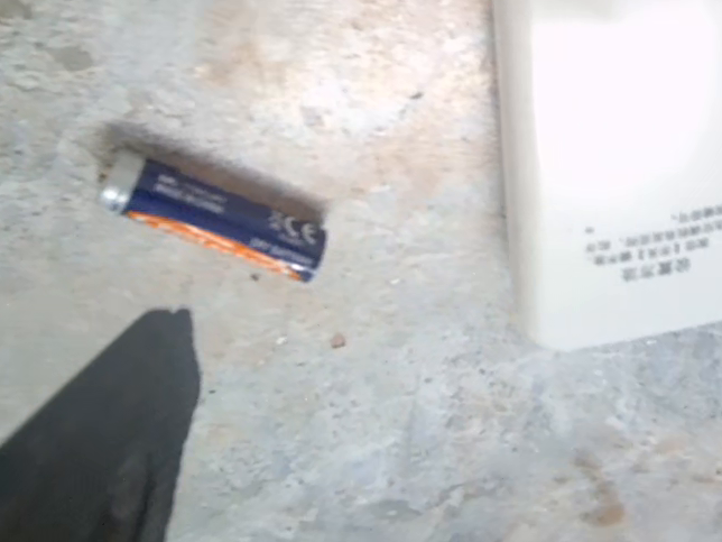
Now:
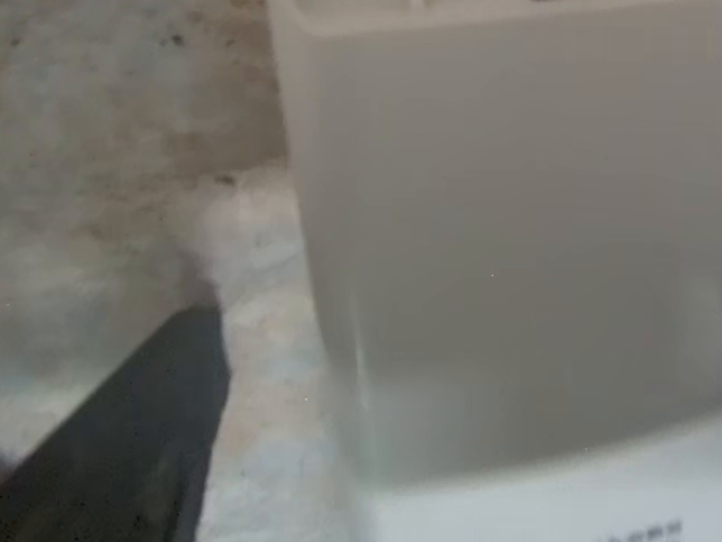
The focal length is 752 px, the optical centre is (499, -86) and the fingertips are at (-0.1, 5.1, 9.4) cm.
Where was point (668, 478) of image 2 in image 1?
[717, 175]
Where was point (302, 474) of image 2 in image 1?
[467, 209]
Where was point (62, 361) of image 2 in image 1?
[326, 116]
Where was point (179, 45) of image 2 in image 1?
out of view
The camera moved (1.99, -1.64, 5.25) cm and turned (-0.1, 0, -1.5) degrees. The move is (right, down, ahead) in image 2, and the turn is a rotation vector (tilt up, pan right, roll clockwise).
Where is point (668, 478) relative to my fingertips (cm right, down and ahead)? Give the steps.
Same point in image 1: (717, 175)
Lens distortion: small
With the camera's turn undone = (717, 175) rotated by (0.1, 0, 1.5) degrees = (710, 179)
Parallax in y = 179 - 478 = -299 px
Pixels from centre = 179 - (-86) = 265 px
Depth = (focal length · move down - pixels from centre · move ahead) / parallax = (752 · (-1.64) - 265 · 5.25) / (-299) = (-1233.28 - 1391.25) / (-299) = -2624.53 / (-299) = 8.8 cm
Right of the camera ≈ 2.0 cm
Down from the camera ≈ 6.1 cm
Offset = (right, down, depth) - fingertips = (2.0, 6.1, 8.8) - (-0.1, 5.1, 9.4) = (2.1, 1.0, -0.6) cm
Would closing now pinch that exact spot? maybe
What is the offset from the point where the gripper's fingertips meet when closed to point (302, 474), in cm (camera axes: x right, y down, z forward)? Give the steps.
Same point in image 1: (467, 209)
Lens distortion: small
With the camera's turn undone = (467, 209) rotated by (0.1, 0, 1.5) degrees = (459, 207)
Parallax in y = 207 - 474 = -267 px
Pixels from centre = 207 - (-86) = 293 px
Depth = (focal length · move down - pixels from centre · move ahead) / parallax = (752 · (-1.64) - 293 · 5.25) / (-267) = (-1233.28 - 1538.25) / (-267) = -2771.53 / (-267) = 10.4 cm
Right of the camera ≈ -2.7 cm
Down from the camera ≈ 7.2 cm
Offset = (right, down, depth) - fingertips = (-2.7, 7.2, 10.4) - (-0.1, 5.1, 9.4) = (-2.6, 2.1, 1.0) cm
Would closing now pinch that exact spot? no
